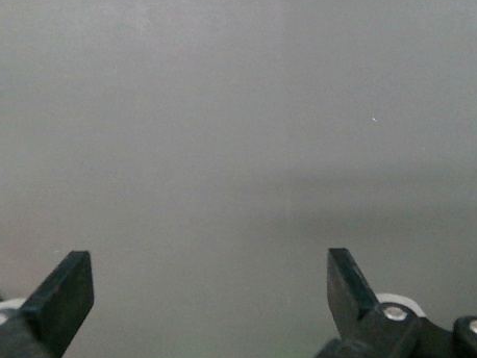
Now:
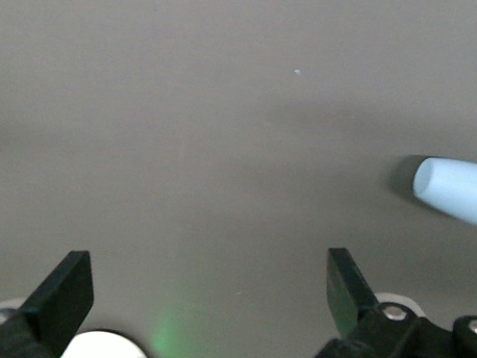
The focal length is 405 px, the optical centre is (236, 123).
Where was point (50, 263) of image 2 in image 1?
[177, 333]
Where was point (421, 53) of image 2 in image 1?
[467, 90]
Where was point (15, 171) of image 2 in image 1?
[142, 249]
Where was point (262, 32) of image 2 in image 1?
[341, 95]
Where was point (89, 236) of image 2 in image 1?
[212, 299]
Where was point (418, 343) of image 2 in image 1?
on the gripper
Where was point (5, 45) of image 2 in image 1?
[131, 140]
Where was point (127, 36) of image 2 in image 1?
[233, 116]
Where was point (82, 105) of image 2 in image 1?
[199, 180]
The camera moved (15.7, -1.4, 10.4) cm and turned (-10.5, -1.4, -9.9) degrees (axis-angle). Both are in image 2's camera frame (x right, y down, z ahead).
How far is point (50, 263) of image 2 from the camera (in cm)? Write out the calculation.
Match in image 1: (177, 333)
Lens distortion: small
Corrected for the turn = (177, 333) rotated by (10.5, 1.4, 9.9) degrees = (164, 235)
Shift in x = 164 - 50 = 114 px
Pixels from centre = 164 - 236 = -72 px
Depth = (focal length * move right - pixels from centre * move ahead) / shift = (405 * 15.7 - (-72) * 10.4) / 114 = (6358.5 - (-748.8)) / 114 = 7107.3 / 114 = 62.3 cm
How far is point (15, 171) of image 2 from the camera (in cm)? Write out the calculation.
Match in image 1: (142, 249)
Lens distortion: small
Corrected for the turn = (142, 249) rotated by (10.5, 1.4, 9.9) degrees = (142, 155)
Shift in x = 142 - 15 = 127 px
Pixels from centre = 142 - 236 = -94 px
Depth = (focal length * move right - pixels from centre * move ahead) / shift = (405 * 15.7 - (-94) * 10.4) / 127 = (6358.5 - (-977.6)) / 127 = 7336.1 / 127 = 57.8 cm
